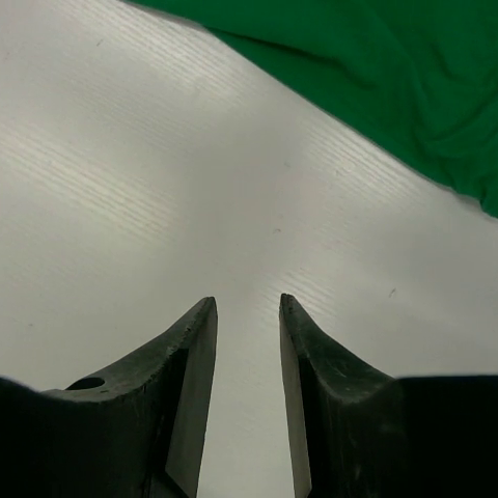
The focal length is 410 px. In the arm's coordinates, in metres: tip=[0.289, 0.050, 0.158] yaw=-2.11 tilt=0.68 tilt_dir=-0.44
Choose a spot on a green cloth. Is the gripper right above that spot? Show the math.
Green cloth: pixel (432, 78)
Spot straight below the gripper: (271, 241)
Error right in the image ≈ 0.099 m
Error up in the image ≈ 0.101 m
Image right, in the arm's axes = (cos(yaw), sin(yaw)) = (cos(-2.11), sin(-2.11)) = (-0.513, -0.858)
Image up, in the arm's axes = (-sin(yaw), cos(yaw)) = (0.858, -0.513)
Move = error right * image right + error up * image up = 0.099 * (-0.513, -0.858) + 0.101 * (0.858, -0.513) = (0.036, -0.137) m
Goal = tip + move = (0.289, 0.050) + (0.036, -0.137) = (0.325, -0.087) m
Length of the move = sqrt(0.036^2 + (-0.137)^2) = 0.142 m
Lined up (within 0.02 m)? 0.142 >= 0.02, so no
